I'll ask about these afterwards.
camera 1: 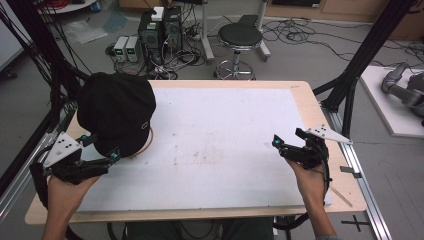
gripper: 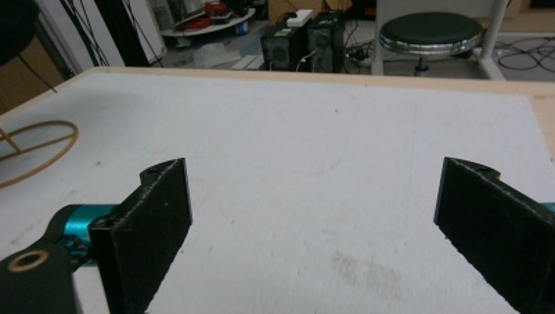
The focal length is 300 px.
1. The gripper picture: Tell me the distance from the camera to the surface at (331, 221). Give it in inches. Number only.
10.3
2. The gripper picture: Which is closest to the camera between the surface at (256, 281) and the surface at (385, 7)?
surface at (256, 281)
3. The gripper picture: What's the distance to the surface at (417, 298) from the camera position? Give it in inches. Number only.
8.0
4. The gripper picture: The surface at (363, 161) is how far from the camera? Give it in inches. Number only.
12.4
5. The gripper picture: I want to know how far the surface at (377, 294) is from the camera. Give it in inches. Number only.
8.2
